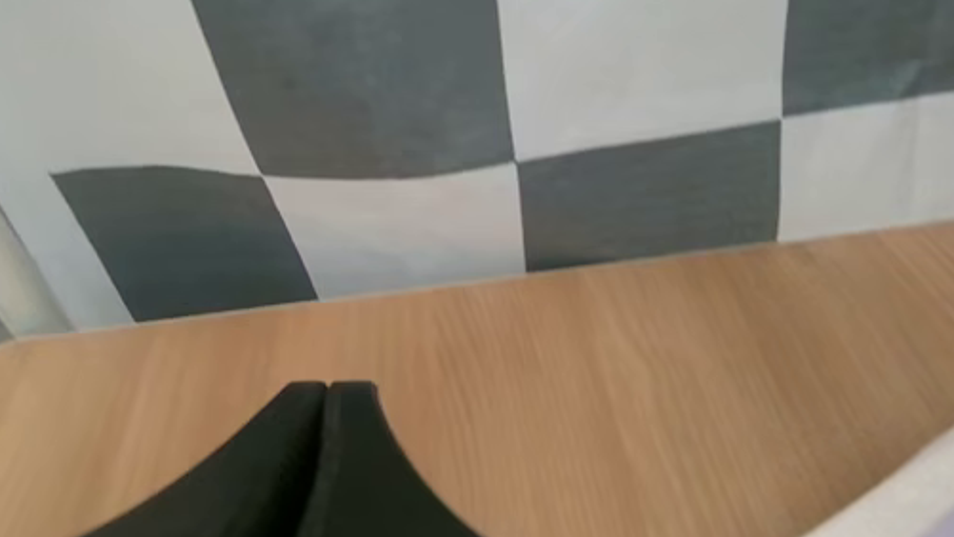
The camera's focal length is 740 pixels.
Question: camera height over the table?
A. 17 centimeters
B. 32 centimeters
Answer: B. 32 centimeters

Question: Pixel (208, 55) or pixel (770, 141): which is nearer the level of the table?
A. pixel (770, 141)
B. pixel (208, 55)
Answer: A. pixel (770, 141)

